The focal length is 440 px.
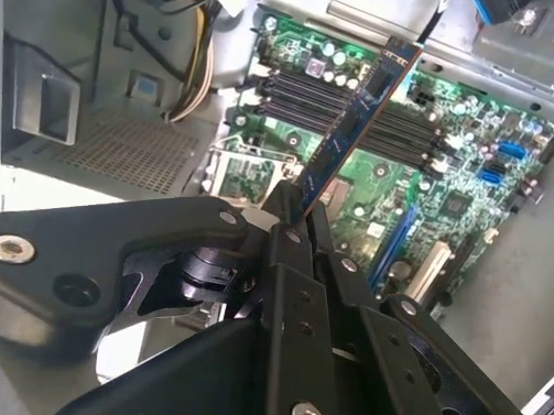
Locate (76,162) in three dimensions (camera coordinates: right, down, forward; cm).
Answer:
(-10.5, -2.4, 23.0)

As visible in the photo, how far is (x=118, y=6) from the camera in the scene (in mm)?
313

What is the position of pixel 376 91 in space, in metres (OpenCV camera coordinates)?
(0.031, -0.036, 0.137)

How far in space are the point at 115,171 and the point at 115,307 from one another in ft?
0.592

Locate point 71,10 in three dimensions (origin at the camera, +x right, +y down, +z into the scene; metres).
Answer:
(-0.118, -0.113, 0.252)

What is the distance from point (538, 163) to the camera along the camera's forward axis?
0.345 meters

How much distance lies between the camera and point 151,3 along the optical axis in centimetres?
31.3

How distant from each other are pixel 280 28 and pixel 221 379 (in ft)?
0.927

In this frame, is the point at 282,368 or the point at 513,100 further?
the point at 513,100

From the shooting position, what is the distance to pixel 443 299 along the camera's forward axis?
404 mm

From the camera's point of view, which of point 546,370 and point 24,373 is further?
point 546,370

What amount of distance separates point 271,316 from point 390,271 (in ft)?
1.078

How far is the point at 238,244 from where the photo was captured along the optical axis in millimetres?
109

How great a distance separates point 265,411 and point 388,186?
1.038 ft

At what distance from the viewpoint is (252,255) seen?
11.1cm

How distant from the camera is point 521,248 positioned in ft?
1.132

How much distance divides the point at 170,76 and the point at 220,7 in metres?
0.066

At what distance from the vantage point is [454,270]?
0.385 metres

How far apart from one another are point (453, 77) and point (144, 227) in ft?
0.989

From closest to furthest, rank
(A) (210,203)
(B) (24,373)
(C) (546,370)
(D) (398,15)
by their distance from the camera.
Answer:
(B) (24,373) < (A) (210,203) < (C) (546,370) < (D) (398,15)

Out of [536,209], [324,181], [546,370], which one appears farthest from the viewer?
[536,209]

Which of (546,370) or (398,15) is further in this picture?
(398,15)

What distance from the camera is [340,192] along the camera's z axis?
0.360 m
